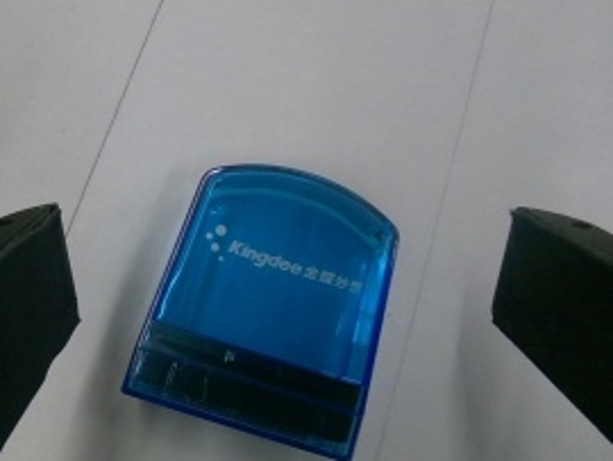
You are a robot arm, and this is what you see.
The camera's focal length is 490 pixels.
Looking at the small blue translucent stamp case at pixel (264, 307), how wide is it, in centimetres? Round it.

about 5 centimetres

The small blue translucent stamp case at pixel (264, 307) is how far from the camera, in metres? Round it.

about 0.11 metres

